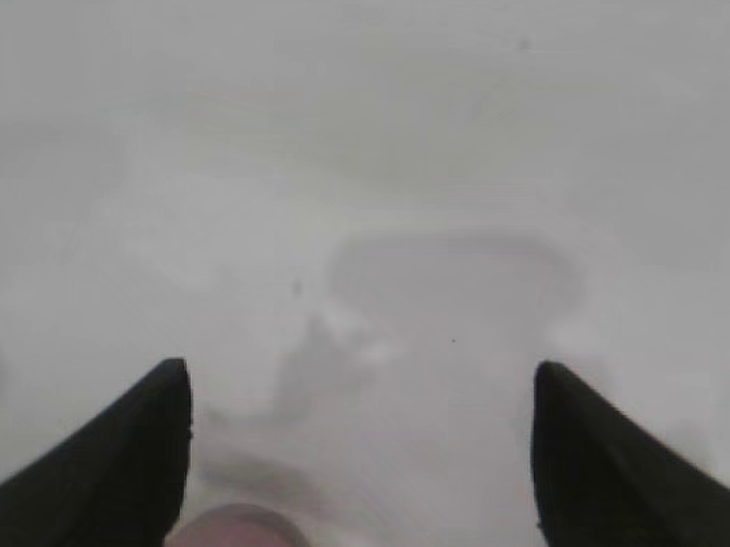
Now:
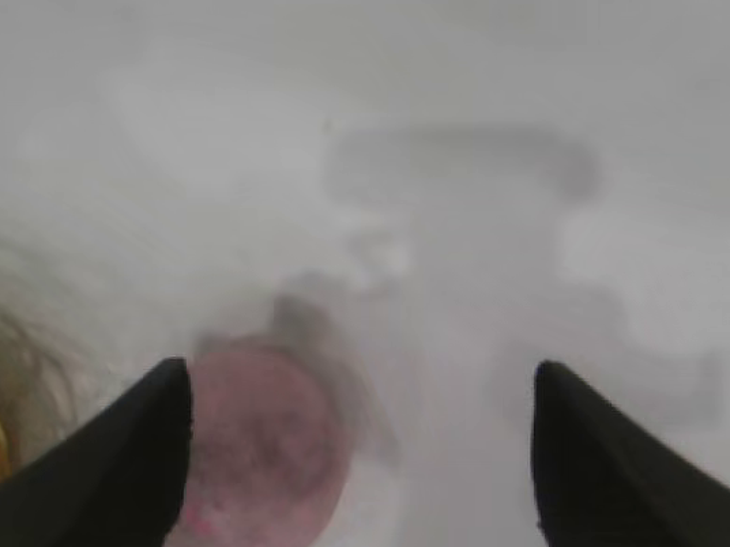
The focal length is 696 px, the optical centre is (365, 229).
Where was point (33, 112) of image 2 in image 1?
[22, 292]
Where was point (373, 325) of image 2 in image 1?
[351, 484]
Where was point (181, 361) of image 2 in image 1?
on the gripper
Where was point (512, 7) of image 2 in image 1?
[458, 176]
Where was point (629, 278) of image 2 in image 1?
hidden
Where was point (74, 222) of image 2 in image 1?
[59, 396]
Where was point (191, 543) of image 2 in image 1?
out of view
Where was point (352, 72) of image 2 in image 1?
[318, 240]
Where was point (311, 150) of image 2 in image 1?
[283, 314]
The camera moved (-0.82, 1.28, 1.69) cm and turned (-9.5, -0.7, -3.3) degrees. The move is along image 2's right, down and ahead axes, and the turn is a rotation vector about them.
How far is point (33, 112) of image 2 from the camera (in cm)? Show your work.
In image 1: (22, 292)
Lens distortion: small
Corrected for the turn = (22, 292) rotated by (9.5, 0.7, 3.3) degrees = (32, 157)
Shift in y = 157 - 112 = 45 px
Pixels from centre = 157 - 229 = -72 px
Depth = (focal length * move down - pixels from centre * move ahead) / shift = (696 * 1.28 - (-72) * 1.69) / 45 = (890.88 - (-121.68)) / 45 = 1012.56 / 45 = 22.5 cm
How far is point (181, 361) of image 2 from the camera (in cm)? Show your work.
In image 1: it moves with the camera, so can't triangulate
Depth by eye: about 11.8 cm
